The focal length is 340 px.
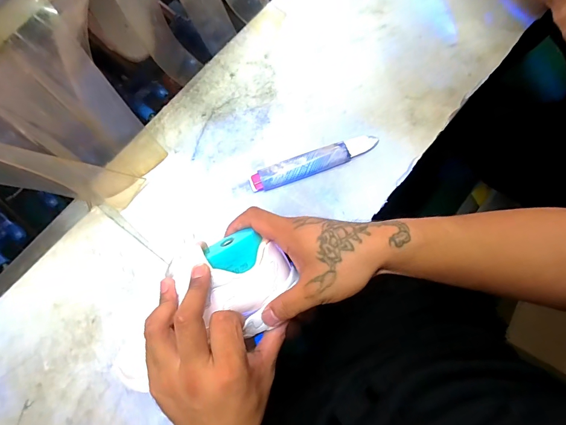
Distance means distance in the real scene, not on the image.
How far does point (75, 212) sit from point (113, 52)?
0.784 feet

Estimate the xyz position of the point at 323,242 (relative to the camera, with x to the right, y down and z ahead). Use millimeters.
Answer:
(36, 27, 307)

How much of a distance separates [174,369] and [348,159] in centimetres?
29.8

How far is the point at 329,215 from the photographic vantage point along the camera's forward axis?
16.58 inches

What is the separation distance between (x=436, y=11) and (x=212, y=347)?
504mm

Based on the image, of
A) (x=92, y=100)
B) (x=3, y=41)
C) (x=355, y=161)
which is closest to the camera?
(x=3, y=41)

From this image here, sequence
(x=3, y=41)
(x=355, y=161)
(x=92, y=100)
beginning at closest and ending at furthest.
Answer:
1. (x=3, y=41)
2. (x=92, y=100)
3. (x=355, y=161)

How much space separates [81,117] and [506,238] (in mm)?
438

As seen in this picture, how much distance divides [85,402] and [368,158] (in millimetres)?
432

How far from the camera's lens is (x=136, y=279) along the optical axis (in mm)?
406

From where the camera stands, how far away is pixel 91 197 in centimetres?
42.7

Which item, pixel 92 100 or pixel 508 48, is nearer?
pixel 92 100

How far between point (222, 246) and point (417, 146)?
0.899ft

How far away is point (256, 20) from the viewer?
46.6cm

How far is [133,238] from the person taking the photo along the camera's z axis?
0.422 meters

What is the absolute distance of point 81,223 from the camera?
1.399ft

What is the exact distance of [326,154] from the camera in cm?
42.3

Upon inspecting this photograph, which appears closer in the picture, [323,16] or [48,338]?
[48,338]

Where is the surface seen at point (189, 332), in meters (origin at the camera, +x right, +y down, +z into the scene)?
(-0.073, 0.095, 0.270)

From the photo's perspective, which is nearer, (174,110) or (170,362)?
(170,362)

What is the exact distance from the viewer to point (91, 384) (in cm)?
38.7

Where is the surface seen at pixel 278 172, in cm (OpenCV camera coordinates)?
(-0.6, -4.9, 41.9)

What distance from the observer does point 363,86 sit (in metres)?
0.447
